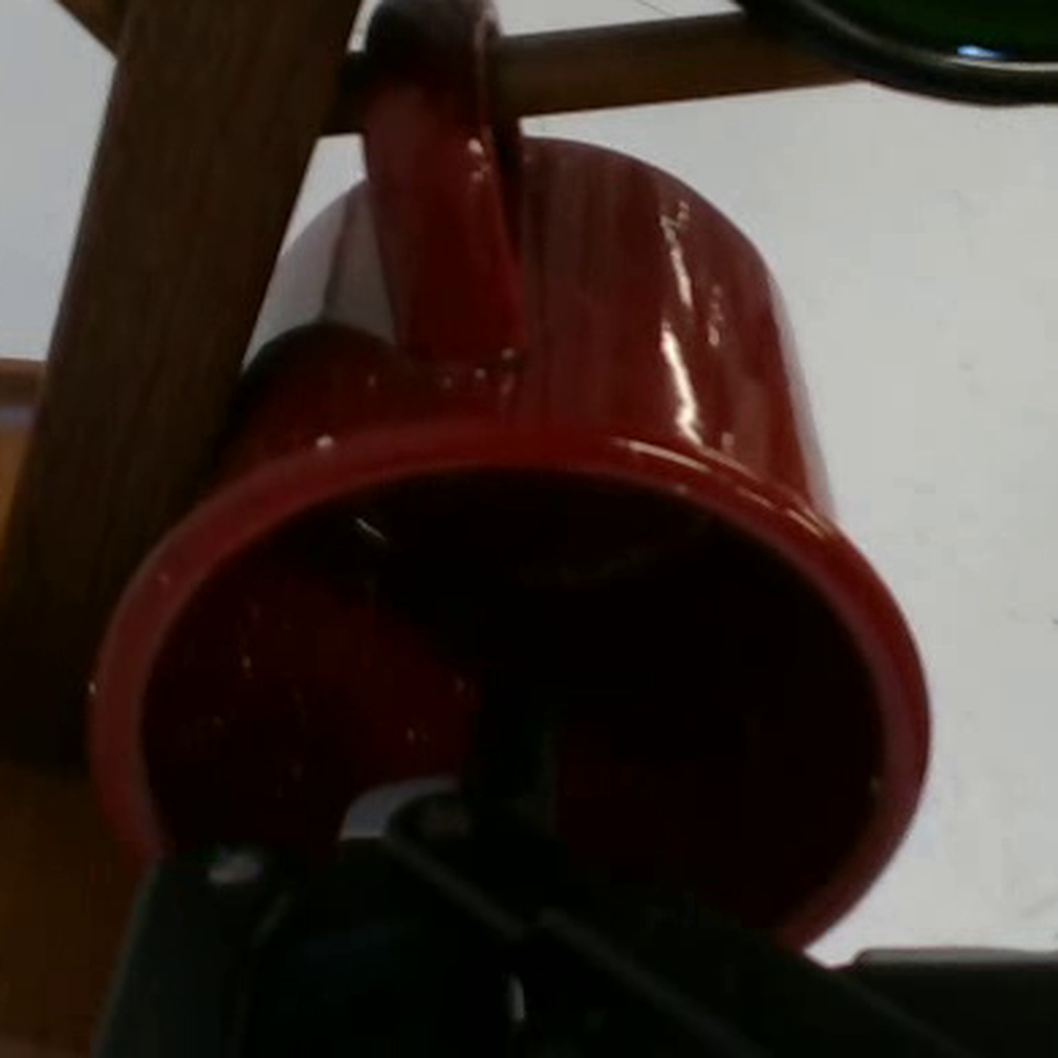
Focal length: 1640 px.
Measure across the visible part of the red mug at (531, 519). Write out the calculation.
Real size ≈ 8.7 cm
Edge pixels: (243, 394), (922, 689)
Size in pixels = sqrt((922 - 243)^2 + (689 - 394)^2) = 740 px
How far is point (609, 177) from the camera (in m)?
0.224
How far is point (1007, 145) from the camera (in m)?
0.625
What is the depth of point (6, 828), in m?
0.239
